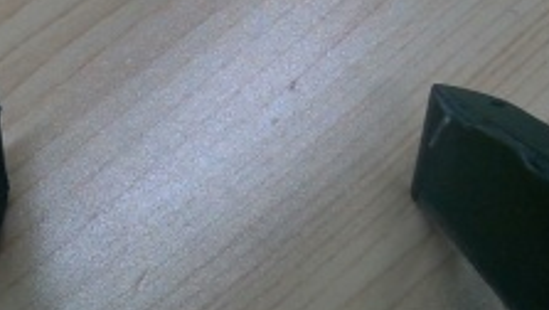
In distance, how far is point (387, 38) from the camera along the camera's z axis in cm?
12.7

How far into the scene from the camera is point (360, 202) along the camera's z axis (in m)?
0.111

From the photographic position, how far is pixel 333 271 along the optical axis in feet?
0.343

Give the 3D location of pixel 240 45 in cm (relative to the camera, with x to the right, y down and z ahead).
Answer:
(-0.8, -2.5, 11.9)

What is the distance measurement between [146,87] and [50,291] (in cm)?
4.5

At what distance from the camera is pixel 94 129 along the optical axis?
0.105 meters

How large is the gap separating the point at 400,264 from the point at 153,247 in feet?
0.153

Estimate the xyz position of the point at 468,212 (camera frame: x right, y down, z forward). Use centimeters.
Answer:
(2.9, 0.9, 8.9)

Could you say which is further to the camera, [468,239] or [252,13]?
[252,13]

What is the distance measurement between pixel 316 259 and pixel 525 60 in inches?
2.71

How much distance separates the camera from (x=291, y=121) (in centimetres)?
11.4

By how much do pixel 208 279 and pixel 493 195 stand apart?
49 mm

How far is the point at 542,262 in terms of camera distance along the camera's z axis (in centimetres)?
7.6

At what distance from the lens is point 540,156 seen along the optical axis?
0.077 meters

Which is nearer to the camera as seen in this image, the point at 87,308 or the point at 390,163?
the point at 87,308

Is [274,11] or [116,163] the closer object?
[116,163]

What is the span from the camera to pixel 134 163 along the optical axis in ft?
0.342

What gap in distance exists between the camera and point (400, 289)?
0.106 metres

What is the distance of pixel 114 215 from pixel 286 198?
3.4 cm

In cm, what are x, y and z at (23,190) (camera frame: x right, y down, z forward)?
(-4.9, 0.7, 9.8)

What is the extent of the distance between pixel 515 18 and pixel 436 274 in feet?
0.218
